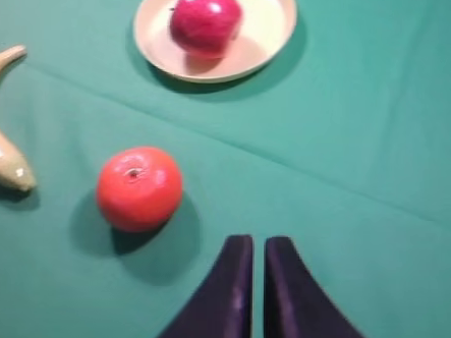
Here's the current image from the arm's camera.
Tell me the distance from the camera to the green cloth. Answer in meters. Approximately 0.507 m.
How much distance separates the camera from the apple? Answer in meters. Approximately 0.503 m.
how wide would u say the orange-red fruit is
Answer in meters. Approximately 0.071 m.
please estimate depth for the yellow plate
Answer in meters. Approximately 0.577 m.
